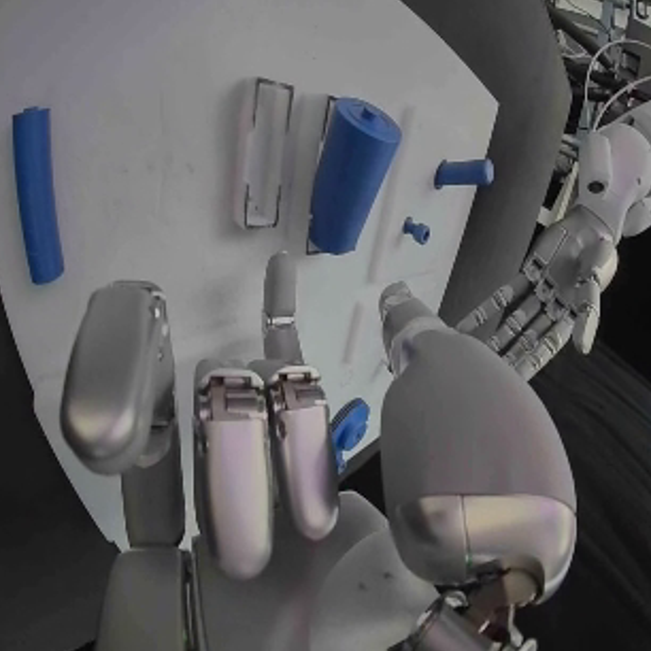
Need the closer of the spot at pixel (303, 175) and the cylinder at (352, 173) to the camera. the cylinder at (352, 173)
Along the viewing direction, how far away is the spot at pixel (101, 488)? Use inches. 5.3 inches
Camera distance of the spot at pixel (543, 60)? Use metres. 0.277 metres
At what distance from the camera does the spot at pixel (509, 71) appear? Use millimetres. 236 millimetres
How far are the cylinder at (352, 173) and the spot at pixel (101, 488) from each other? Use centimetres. 20.2 centimetres
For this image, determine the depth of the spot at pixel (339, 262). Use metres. 0.196 metres
